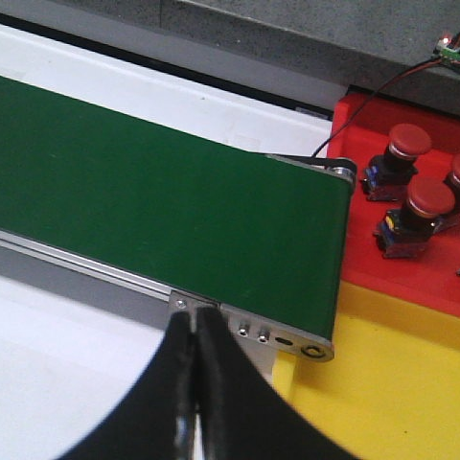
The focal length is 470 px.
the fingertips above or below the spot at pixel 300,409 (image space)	Above.
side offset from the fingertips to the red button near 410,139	Right: 191 millimeters.
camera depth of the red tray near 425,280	426 millimeters.
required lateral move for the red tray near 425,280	Right.
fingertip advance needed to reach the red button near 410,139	327 millimeters.
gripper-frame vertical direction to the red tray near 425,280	Down.
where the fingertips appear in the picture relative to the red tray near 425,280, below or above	Below.
